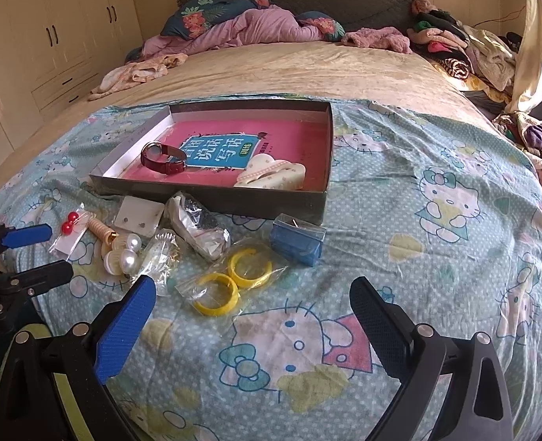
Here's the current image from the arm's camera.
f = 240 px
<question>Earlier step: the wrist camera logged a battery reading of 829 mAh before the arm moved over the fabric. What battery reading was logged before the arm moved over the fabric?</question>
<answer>829 mAh</answer>
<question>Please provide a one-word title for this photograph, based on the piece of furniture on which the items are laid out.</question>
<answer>Bed</answer>
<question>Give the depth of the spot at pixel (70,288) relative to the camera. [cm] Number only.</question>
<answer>18.9</answer>
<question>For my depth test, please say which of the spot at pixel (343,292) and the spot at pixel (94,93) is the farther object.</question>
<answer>spot at pixel (94,93)</answer>
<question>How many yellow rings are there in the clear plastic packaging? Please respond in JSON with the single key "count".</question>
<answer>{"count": 2}</answer>
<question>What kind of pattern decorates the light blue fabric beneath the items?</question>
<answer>Cartoon cats on a dotted background</answer>
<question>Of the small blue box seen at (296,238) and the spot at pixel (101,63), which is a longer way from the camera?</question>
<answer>spot at pixel (101,63)</answer>
